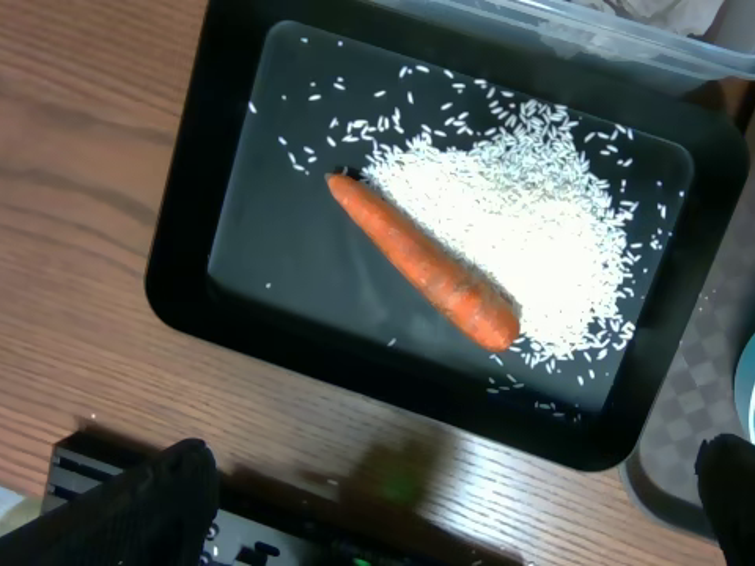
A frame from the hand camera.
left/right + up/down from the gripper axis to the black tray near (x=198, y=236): left by 14.6 centimeters, down by 3.2 centimeters
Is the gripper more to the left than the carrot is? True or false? false
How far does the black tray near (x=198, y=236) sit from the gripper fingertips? approx. 25.2 centimeters
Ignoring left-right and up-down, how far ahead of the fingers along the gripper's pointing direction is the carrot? approx. 17.4 centimeters
